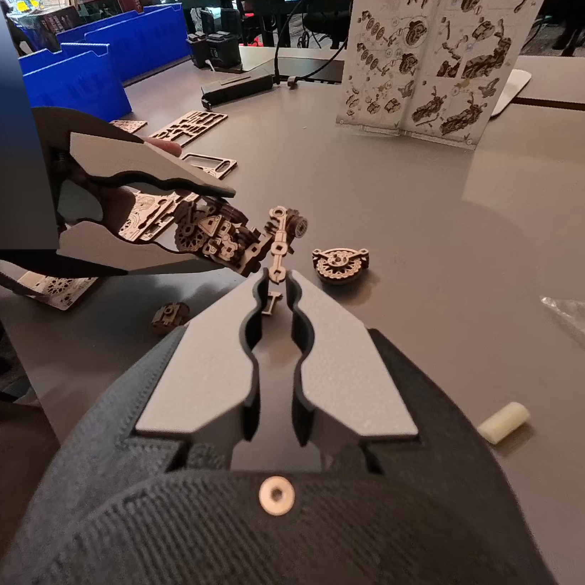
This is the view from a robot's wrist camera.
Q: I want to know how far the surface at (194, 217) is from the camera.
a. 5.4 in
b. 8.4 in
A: b. 8.4 in
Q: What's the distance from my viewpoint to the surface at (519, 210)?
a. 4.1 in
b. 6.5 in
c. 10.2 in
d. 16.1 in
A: c. 10.2 in
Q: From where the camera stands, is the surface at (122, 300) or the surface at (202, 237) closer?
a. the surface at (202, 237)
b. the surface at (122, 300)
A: a. the surface at (202, 237)
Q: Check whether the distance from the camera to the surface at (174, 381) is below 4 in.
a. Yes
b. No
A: a. Yes
